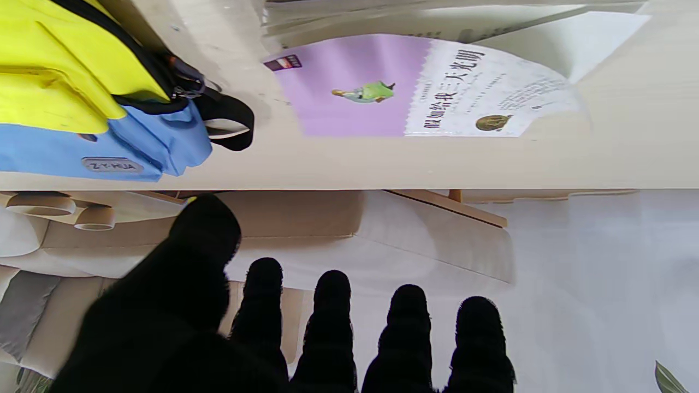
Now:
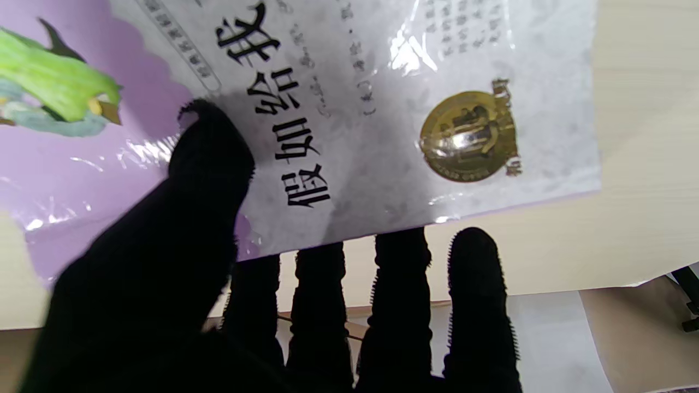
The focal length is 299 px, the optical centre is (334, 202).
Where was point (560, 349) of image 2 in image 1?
[676, 243]
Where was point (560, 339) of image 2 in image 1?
[679, 236]
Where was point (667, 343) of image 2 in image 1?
out of view
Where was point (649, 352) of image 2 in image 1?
out of view
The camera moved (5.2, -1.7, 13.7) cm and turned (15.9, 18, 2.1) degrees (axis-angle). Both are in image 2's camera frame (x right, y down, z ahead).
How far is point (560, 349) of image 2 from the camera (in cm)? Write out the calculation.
Match in image 1: (676, 243)
Lens distortion: too large to triangulate
Depth ≈ 40.2 cm
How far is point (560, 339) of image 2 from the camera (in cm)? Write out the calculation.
Match in image 1: (679, 236)
Lens distortion: too large to triangulate
Depth ≈ 40.7 cm
